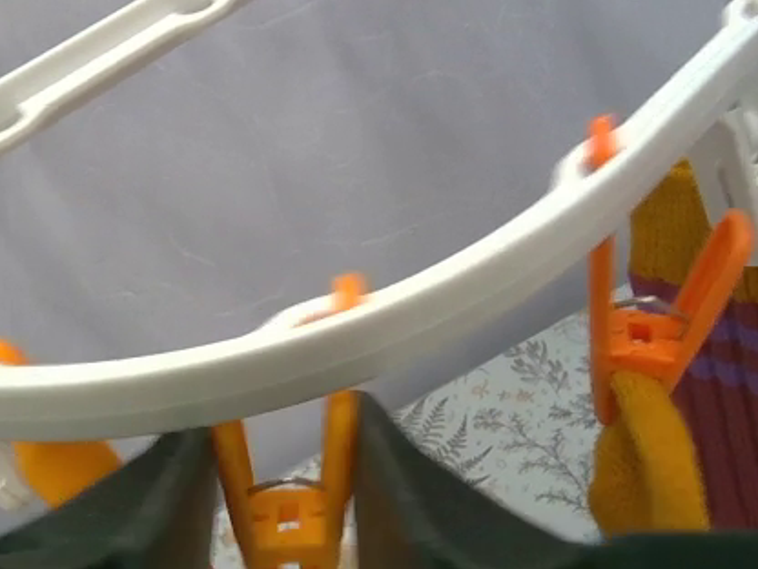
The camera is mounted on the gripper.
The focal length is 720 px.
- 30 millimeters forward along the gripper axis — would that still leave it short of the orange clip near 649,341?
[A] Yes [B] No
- [B] No
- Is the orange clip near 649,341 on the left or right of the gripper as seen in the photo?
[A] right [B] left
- [A] right
